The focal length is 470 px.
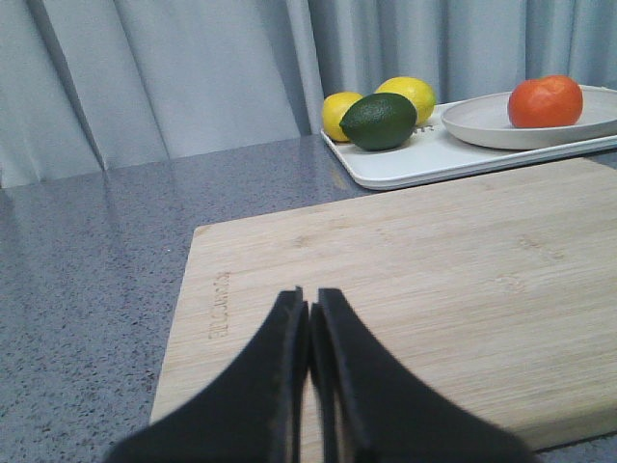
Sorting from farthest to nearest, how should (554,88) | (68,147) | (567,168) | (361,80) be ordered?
(361,80), (68,147), (554,88), (567,168)

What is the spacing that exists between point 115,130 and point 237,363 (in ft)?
2.05

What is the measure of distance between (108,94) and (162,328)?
17.19 inches

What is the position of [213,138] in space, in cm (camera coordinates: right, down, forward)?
(-13.5, -10.1, 66.9)

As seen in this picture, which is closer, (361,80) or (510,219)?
(510,219)

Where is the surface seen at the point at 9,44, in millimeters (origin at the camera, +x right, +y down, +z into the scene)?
(-364, -200, 577)

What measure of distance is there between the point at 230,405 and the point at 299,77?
0.65 meters

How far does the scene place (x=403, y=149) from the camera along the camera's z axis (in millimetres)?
539

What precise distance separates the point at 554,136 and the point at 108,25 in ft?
1.71

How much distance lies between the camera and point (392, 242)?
0.31m

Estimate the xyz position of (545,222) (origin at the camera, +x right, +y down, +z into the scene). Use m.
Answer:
(0.151, 0.008, 0.305)

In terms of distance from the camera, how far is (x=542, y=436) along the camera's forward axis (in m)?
0.17

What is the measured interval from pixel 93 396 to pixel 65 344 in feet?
0.20

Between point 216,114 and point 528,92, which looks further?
point 216,114

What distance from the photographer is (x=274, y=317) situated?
10.4 centimetres

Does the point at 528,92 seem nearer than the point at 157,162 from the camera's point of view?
Yes

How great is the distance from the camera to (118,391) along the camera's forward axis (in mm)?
238

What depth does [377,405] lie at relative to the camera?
0.223 feet

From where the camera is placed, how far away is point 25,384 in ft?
0.83

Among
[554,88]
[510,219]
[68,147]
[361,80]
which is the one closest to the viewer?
[510,219]

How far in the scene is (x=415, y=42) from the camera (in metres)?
0.68

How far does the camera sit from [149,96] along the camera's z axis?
2.081ft

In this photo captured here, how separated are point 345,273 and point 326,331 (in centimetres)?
18.1
